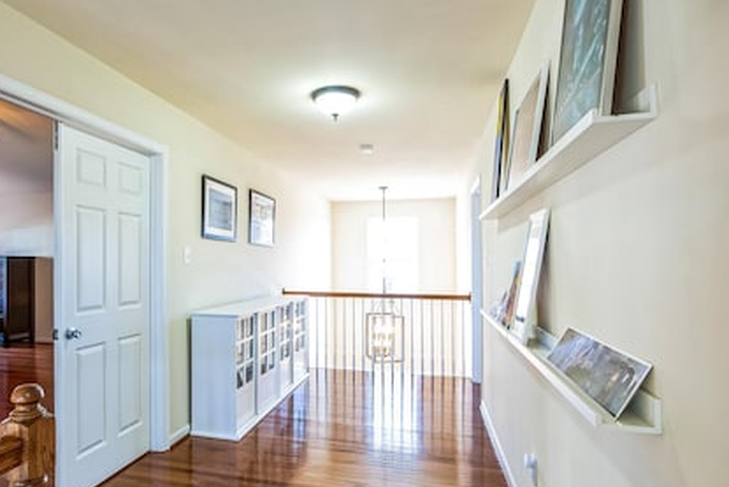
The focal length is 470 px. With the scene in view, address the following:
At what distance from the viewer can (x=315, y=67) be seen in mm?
2847

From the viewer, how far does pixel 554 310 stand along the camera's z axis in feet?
6.08

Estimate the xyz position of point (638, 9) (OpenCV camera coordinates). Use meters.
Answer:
(0.60, -0.51, 1.22)

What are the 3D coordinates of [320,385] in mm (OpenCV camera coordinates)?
(-493, 1552, 4973)

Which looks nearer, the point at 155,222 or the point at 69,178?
the point at 69,178

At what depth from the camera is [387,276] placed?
8.52m

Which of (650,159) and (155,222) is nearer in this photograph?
(650,159)

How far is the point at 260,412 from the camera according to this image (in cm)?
378

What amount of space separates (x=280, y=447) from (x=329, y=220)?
5516 mm

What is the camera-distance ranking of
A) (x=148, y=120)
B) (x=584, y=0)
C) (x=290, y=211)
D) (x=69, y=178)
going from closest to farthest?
(x=584, y=0) < (x=69, y=178) < (x=148, y=120) < (x=290, y=211)

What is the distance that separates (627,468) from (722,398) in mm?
452

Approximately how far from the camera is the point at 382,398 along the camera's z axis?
4.54 m

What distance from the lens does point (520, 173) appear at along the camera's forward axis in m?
2.20

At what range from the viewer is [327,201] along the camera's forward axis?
821cm

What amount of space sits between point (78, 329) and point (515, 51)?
2.78 metres

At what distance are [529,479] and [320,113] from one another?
2.74 m

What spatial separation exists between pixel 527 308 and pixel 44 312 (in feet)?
26.9

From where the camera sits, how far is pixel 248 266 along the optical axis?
181 inches

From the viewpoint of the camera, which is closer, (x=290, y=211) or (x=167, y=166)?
(x=167, y=166)

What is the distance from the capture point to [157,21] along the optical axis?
88.0 inches

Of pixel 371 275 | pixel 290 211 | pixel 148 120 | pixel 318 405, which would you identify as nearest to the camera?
pixel 148 120

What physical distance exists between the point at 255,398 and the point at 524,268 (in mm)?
2490

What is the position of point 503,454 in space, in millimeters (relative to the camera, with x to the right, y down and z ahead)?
(860, 1344, 3014)
